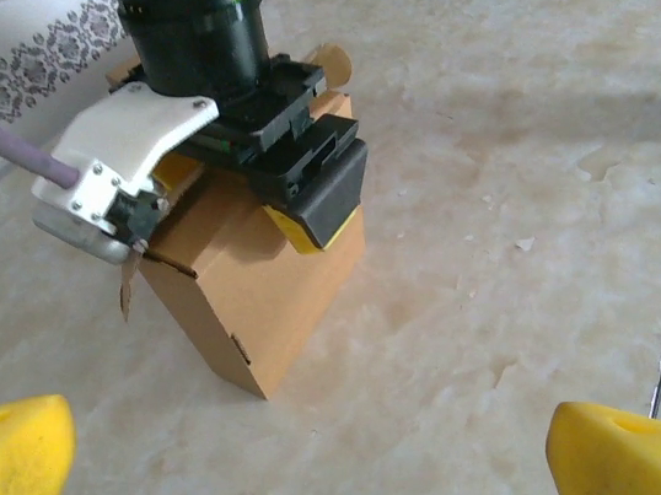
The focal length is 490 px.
Report the point-to-point distance between pixel (x=438, y=44) and pixel (x=204, y=74).
1) 1.221m
2) 0.295m
3) 0.474m
4) 0.760m
=> 3
how far apart pixel (x=575, y=105) and pixel (x=80, y=256)
1) 0.512m
2) 0.874m
=> 1
Quick one: depth of pixel (x=270, y=450)?
1) 0.316m
2) 0.093m
3) 0.172m
4) 0.583m
=> 1
